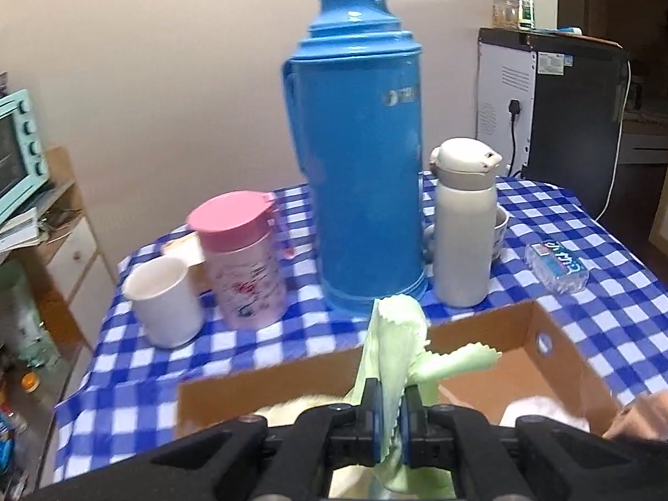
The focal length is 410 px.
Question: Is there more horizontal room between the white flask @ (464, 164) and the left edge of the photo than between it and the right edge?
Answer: yes

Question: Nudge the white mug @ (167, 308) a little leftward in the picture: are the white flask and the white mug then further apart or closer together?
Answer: further apart

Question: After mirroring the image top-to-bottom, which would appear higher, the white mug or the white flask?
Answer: the white mug

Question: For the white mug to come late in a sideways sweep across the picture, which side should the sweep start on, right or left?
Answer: right

